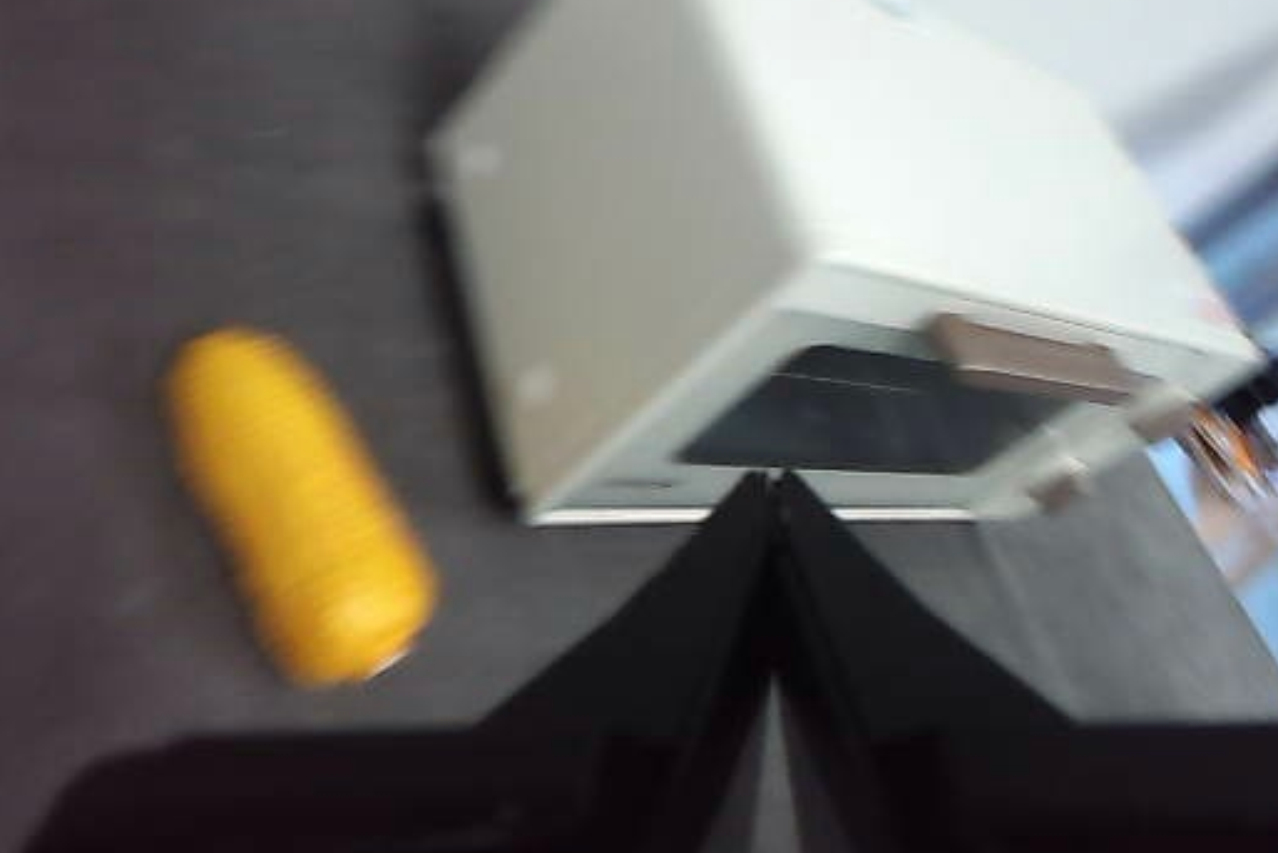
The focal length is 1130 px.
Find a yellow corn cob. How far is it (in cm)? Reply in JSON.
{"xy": [329, 558], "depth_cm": 36.6}
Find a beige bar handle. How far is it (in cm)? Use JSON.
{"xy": [995, 359], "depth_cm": 42.7}
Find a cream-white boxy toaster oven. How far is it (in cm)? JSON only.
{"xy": [776, 227], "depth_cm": 37.1}
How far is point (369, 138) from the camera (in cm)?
55.9
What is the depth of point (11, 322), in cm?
38.4
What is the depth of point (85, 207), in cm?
43.0
